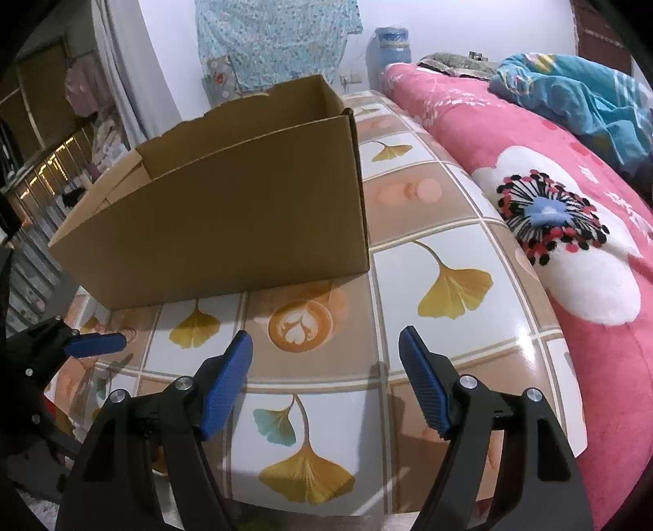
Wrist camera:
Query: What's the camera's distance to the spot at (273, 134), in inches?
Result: 3.8 in or so.
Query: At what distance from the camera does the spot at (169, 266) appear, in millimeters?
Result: About 161 mm from the camera.
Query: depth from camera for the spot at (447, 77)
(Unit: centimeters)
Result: Estimated at 45.3 cm.
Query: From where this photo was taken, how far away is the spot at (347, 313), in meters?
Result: It's about 0.163 m away.
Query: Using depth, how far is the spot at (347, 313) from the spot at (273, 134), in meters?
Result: It's about 0.116 m.
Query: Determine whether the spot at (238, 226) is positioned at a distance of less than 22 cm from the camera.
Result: Yes
